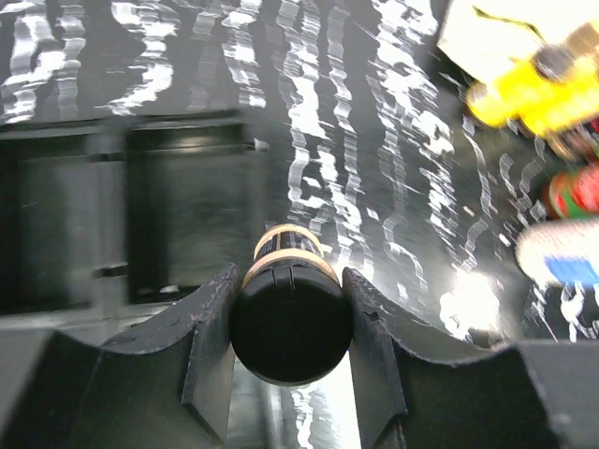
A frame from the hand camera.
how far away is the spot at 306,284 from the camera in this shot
~11.2 cm.
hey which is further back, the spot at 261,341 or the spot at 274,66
The spot at 274,66.
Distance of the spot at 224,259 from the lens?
~35.6 cm.
